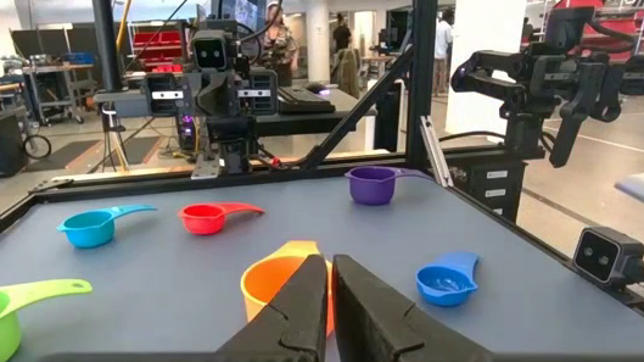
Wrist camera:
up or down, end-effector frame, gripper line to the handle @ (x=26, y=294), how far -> down 141 millimeters
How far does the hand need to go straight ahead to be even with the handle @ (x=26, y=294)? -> roughly 203 millimeters
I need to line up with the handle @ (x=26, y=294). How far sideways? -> left 250 millimeters
